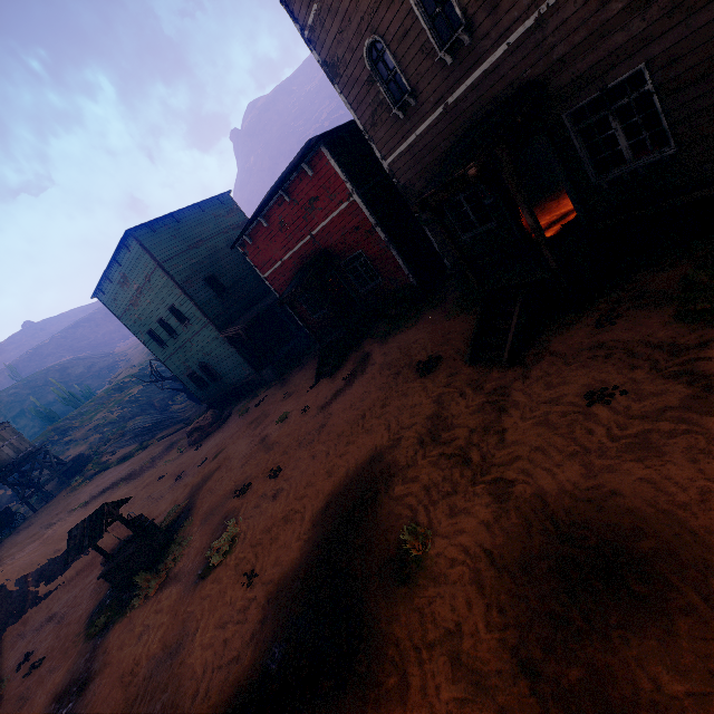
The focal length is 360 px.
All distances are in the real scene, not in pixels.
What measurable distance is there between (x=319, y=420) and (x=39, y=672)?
10.5 metres

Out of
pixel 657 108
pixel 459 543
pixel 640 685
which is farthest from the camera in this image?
pixel 657 108

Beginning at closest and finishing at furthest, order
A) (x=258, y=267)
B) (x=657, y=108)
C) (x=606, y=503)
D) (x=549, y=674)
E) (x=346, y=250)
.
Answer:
(x=549, y=674), (x=606, y=503), (x=657, y=108), (x=346, y=250), (x=258, y=267)

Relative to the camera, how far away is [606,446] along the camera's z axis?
469 cm

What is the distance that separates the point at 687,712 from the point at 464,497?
3.00 meters

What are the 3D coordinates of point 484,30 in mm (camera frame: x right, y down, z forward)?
(2488, -6356, 6953)

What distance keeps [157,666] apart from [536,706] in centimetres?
721

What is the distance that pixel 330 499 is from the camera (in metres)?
7.76

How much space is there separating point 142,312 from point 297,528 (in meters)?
20.9

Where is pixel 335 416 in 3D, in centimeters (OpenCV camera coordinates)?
(-68, 188, 1122)

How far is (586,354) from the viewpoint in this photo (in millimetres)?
6309

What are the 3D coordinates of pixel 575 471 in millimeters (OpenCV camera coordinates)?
(2871, 1505, 4699)

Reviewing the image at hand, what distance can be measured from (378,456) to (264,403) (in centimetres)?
1185

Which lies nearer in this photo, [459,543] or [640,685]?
[640,685]

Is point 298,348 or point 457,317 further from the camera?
point 298,348

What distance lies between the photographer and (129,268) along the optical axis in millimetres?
20750

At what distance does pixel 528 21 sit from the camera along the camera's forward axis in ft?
20.9

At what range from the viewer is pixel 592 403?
17.6ft

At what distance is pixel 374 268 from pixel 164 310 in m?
14.5

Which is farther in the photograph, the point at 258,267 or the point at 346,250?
the point at 258,267

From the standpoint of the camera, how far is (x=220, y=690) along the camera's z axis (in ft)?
18.0

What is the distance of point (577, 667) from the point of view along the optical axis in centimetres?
322

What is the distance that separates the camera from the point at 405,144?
10.2m
